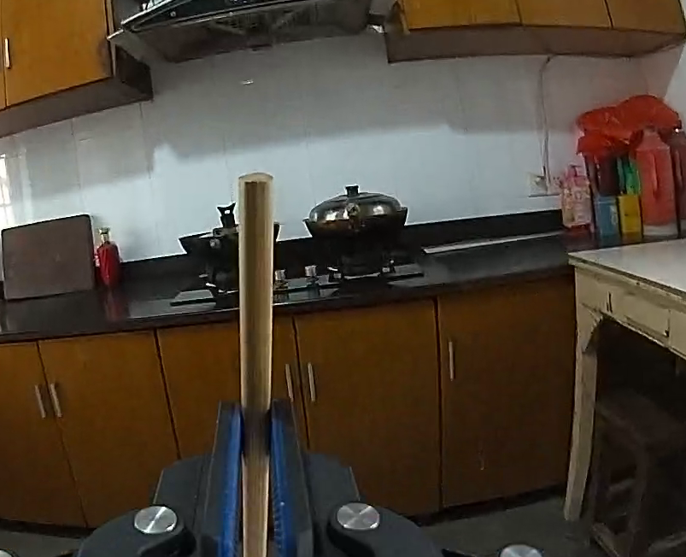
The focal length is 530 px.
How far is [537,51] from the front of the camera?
1.796 meters

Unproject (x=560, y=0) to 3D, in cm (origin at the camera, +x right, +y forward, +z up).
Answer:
(75.1, 145.9, 89.7)

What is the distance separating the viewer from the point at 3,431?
1388mm

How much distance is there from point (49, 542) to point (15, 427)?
43.9 cm

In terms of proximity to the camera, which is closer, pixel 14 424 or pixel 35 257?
pixel 14 424

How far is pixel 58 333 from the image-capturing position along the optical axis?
1.346 m

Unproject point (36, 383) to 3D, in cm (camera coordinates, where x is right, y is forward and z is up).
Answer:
(-90.8, 136.5, -31.8)

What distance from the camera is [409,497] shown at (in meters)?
1.481

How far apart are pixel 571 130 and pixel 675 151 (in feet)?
1.496

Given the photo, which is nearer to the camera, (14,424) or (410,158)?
(14,424)

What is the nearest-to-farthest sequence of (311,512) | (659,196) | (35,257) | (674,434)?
1. (311,512)
2. (674,434)
3. (659,196)
4. (35,257)

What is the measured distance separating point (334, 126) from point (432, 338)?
0.886 m

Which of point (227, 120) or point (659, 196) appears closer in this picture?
point (659, 196)

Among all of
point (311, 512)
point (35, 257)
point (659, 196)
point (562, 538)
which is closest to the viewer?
point (311, 512)

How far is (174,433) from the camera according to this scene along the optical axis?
1.410m

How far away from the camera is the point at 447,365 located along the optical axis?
1411 mm

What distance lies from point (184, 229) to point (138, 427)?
785mm

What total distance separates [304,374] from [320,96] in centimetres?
102.1

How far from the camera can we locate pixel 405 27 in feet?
4.851

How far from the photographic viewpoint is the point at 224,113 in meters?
1.835

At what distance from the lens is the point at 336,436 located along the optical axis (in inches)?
56.34

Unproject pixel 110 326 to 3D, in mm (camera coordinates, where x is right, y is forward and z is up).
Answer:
(-638, 1354, -134)

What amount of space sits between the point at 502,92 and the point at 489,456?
4.238 feet
